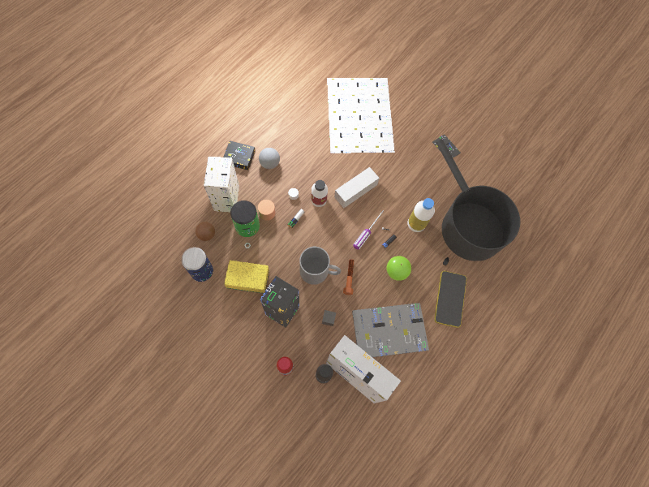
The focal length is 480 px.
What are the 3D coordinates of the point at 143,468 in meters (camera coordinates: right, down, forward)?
(-0.462, 0.573, 1.224)

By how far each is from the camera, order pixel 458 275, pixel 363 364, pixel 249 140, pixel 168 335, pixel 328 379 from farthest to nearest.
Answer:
pixel 249 140
pixel 458 275
pixel 168 335
pixel 328 379
pixel 363 364

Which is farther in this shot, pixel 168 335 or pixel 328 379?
pixel 168 335

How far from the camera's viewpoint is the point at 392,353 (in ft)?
4.389

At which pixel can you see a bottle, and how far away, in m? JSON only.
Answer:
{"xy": [319, 193], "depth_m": 1.420}

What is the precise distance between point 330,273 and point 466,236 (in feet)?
1.443

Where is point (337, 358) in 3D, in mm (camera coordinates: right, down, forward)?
(31, 269, 1127)

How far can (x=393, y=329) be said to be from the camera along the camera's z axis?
1.361 m

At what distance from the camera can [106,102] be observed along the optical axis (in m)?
1.594

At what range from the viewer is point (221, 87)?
1.635 metres

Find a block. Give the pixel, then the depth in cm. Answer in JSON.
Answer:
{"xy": [356, 187], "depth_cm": 147.0}

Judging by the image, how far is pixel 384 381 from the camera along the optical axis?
111.3 centimetres

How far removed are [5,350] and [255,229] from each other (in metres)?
0.754

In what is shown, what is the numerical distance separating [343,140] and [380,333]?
640mm

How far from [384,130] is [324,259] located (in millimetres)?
512

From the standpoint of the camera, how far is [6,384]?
4.198 feet

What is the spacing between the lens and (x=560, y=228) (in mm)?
1507

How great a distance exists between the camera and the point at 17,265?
54.78 inches

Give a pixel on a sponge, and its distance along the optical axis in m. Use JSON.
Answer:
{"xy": [247, 277], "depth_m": 1.368}

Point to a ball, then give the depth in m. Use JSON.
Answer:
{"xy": [205, 231], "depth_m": 1.395}

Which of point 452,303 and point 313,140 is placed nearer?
point 452,303
